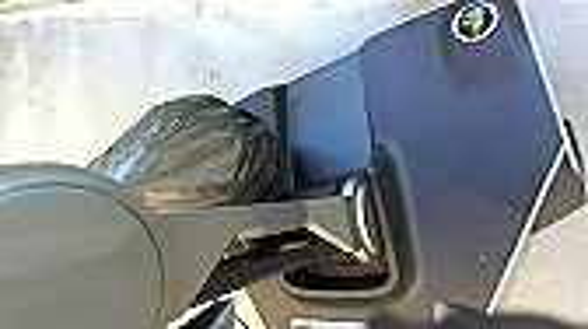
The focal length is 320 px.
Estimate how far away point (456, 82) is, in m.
0.439
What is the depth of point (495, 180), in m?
0.408
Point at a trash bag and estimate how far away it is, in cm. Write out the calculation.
Position in the image: (194, 159)
Endpoints: (106, 152), (274, 152)
Size in the image = 274 - 106 = 168 px
Physical size: about 25.5 cm
Distance from the camera = focal length * physical size / size in the image = 320 * 25.5 / 168 = 48.6 cm
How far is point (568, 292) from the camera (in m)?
0.584
